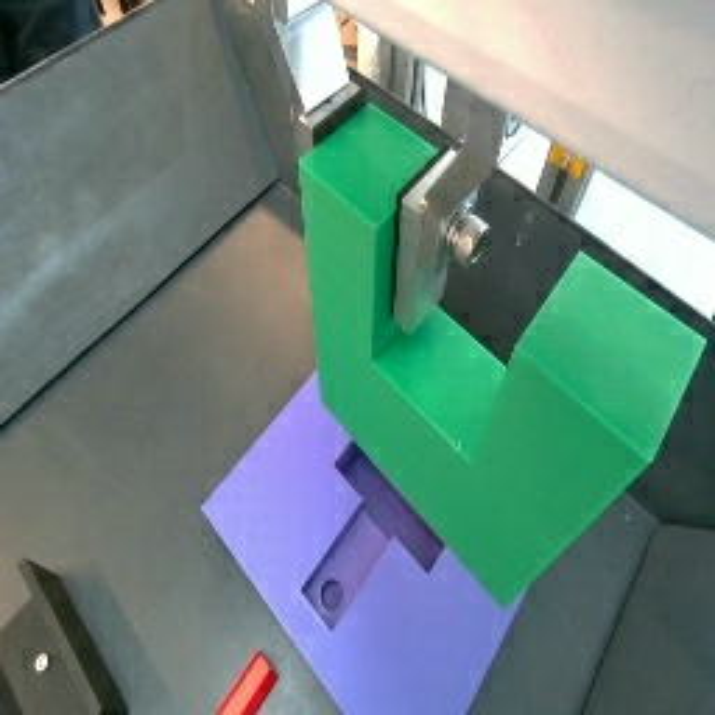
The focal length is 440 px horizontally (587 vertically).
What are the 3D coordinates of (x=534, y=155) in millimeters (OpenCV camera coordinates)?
(268, -220, 627)

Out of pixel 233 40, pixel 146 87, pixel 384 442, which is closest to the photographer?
pixel 384 442

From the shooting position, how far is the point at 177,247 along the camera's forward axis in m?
0.54

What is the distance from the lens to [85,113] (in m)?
0.48

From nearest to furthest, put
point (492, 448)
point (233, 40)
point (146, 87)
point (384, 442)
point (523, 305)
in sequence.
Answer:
point (492, 448) → point (384, 442) → point (523, 305) → point (146, 87) → point (233, 40)

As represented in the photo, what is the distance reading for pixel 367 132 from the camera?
5.15 inches

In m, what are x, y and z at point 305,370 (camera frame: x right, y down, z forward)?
(-0.048, 0.011, 0.480)

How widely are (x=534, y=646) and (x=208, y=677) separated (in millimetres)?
276

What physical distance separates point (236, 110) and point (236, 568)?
425 mm

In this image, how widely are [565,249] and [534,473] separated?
32.2 cm

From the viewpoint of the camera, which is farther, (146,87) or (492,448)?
(146,87)

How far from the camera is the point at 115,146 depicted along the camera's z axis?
49.9 cm

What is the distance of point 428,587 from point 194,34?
541 millimetres

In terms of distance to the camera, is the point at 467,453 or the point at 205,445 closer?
the point at 467,453

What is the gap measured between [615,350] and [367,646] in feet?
0.92

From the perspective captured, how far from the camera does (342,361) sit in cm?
16.6

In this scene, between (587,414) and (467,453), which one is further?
(467,453)

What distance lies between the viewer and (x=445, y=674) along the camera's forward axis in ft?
1.03

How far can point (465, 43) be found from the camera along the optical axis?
0.234 feet

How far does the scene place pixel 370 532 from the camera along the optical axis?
376 millimetres

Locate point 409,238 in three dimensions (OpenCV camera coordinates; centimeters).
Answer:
(1.6, -2.4, 11.8)

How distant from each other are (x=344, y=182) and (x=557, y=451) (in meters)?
0.08

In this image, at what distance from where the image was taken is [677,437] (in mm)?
356
